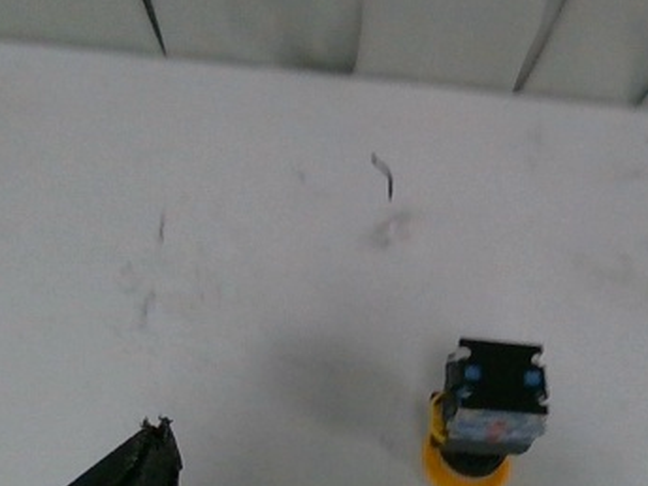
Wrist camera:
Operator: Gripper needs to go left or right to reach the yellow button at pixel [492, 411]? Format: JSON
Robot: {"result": "right"}
